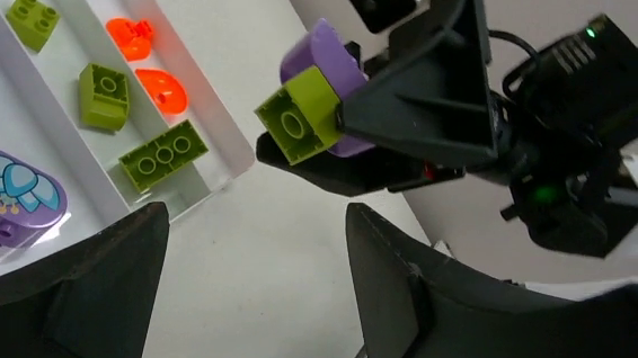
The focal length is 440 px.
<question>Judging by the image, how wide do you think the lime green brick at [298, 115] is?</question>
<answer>3.6 cm</answer>
